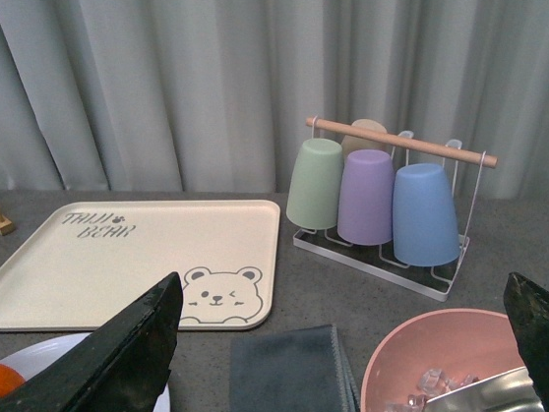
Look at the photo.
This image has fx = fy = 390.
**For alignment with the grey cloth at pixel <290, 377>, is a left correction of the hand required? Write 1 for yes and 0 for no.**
1

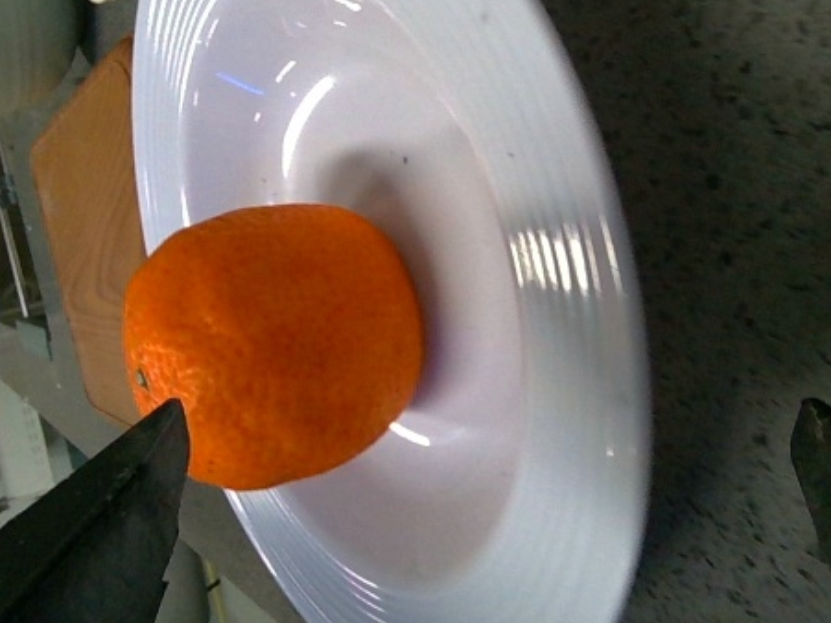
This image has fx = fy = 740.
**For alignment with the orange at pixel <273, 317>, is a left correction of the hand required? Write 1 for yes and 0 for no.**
1

